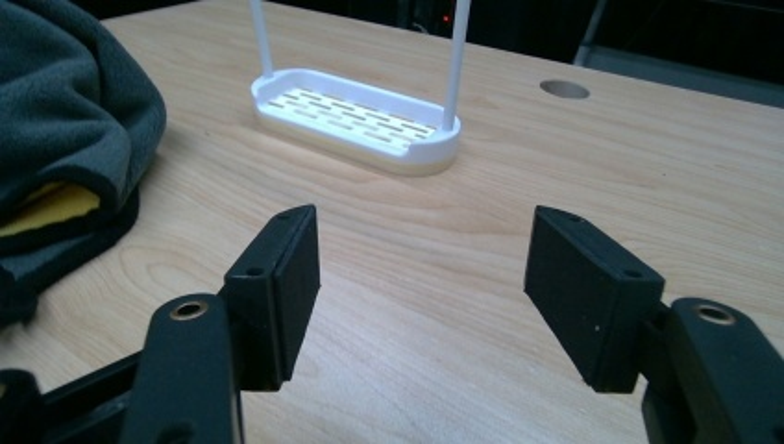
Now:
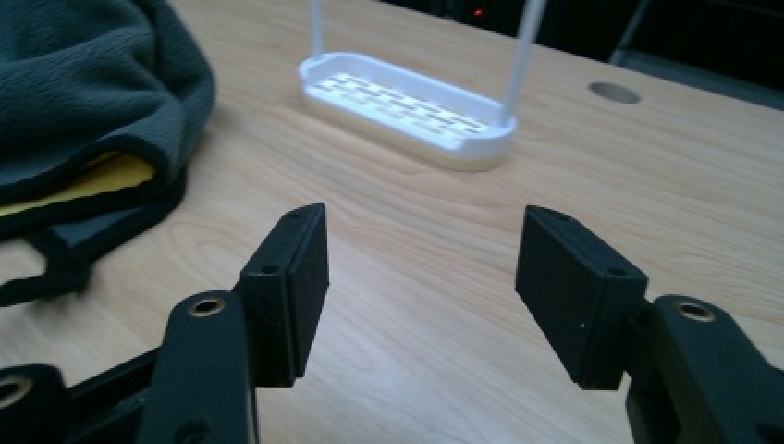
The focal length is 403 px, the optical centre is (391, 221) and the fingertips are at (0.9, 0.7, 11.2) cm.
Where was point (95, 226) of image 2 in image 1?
[42, 257]
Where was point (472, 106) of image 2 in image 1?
[422, 112]
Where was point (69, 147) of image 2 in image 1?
[8, 181]
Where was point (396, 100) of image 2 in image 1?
[348, 112]
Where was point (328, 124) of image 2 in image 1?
[281, 140]
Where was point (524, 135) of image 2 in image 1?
[474, 137]
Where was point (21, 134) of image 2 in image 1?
out of view
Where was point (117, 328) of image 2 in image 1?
[64, 355]
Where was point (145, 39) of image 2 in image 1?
[86, 70]
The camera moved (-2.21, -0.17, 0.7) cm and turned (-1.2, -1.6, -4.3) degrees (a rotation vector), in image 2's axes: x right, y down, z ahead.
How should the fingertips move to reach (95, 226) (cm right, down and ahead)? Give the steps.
Match in image 1: (42, 257)
Lens distortion: small
With the camera's turn undone = (42, 257) rotated by (1.2, 1.6, 4.3) degrees = (60, 223)
Disparity in x = 60 - 95 = -35 px
Pixels from centre = 60 - 391 = -331 px
Depth = (focal length * move right - pixels from centre * move ahead) / disparity = (403 * (-2.21) - (-331) * 0.7) / (-35) = (-890.63 - (-231.7)) / (-35) = -658.93 / (-35) = 18.8 cm
Right of the camera = (x - centre x) * depth / focal length = (95 - 391) * 18.8 / 403 = -13.8 cm
Down from the camera = (y - centre y) * depth / focal length = (226 - 221) * 18.8 / 403 = 0.2 cm
Offset = (right, down, depth) - fingertips = (-13.8, 0.2, 18.8) - (0.9, 0.7, 11.2) = (-14.7, -0.5, 7.6) cm
Would the fingertips close on that exact spot? no
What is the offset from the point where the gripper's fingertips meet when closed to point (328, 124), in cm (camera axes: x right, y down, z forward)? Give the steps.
Match in image 1: (281, 140)
Lens distortion: small
With the camera's turn undone = (281, 140) rotated by (1.2, 1.6, 4.3) degrees = (299, 124)
Disparity in x = 299 - 328 = -29 px
Pixels from centre = 299 - 391 = -92 px
Depth = (focal length * move right - pixels from centre * move ahead) / disparity = (403 * (-2.21) - (-92) * 0.7) / (-29) = (-890.63 - (-64.4)) / (-29) = -826.23 / (-29) = 28.5 cm
Right of the camera = (x - centre x) * depth / focal length = (328 - 391) * 28.5 / 403 = -4.5 cm
Down from the camera = (y - centre y) * depth / focal length = (124 - 221) * 28.5 / 403 = -6.9 cm
Offset = (right, down, depth) - fingertips = (-4.5, -6.9, 28.5) - (0.9, 0.7, 11.2) = (-5.4, -7.6, 17.3) cm
Would the fingertips close on that exact spot? no
